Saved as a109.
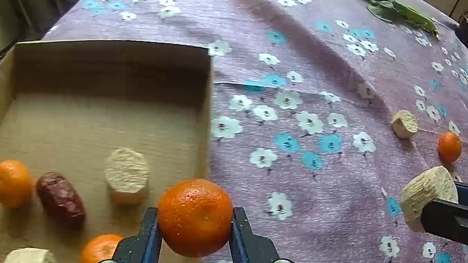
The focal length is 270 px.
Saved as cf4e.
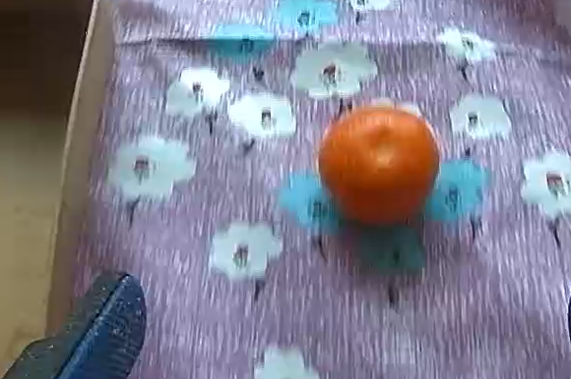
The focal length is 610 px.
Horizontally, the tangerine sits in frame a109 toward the left.
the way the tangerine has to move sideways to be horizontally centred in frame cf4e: left.
